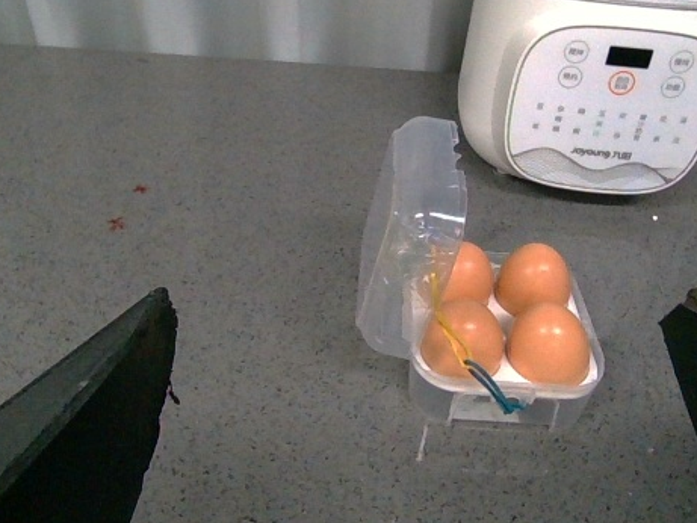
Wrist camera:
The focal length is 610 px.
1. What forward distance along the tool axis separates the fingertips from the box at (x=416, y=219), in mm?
119 mm
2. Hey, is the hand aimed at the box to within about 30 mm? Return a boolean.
False
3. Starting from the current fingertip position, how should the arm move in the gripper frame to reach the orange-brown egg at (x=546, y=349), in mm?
Right: 77 mm / down: 144 mm / forward: 133 mm
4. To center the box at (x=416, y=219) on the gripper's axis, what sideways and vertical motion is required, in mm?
Right: 11 mm / down: 60 mm
